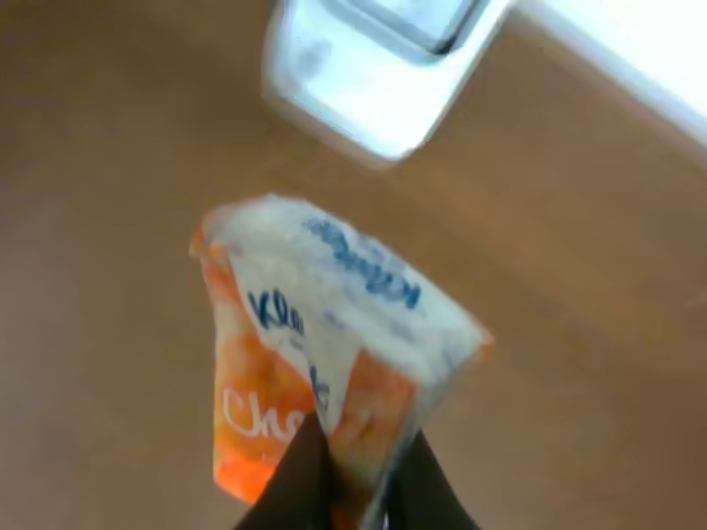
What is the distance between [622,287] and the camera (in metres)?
0.302

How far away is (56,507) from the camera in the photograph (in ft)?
0.784

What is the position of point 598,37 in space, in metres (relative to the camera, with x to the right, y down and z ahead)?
(0.159, -0.148, 0.308)

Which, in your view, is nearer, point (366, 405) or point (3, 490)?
point (366, 405)

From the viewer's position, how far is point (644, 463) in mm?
288

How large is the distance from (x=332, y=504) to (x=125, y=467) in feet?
0.701

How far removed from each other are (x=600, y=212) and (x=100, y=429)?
31.9 centimetres

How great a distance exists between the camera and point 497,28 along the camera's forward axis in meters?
0.314

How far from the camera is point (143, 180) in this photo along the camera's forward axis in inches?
10.52

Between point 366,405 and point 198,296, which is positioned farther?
point 198,296

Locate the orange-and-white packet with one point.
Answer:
(324,346)

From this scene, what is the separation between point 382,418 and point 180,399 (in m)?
0.213

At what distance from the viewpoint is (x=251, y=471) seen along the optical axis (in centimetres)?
10.2

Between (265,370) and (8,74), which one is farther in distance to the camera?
(8,74)

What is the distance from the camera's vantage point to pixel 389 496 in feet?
0.234

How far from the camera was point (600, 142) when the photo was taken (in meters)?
0.314

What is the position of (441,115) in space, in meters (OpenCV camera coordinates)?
(0.055, -0.094, 0.299)

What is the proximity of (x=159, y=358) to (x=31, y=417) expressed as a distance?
69mm
